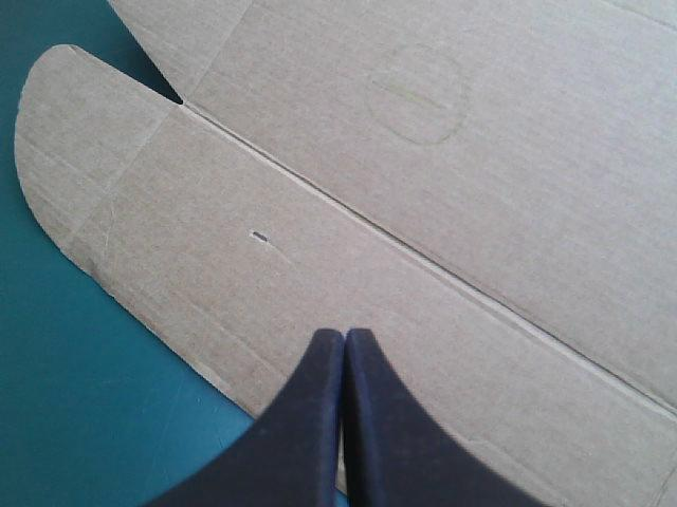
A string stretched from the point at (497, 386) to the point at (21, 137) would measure 289 millimeters.
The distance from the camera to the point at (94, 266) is 263 millimeters.
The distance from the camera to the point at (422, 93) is 312 millimeters.
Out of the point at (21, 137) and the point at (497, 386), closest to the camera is the point at (497, 386).
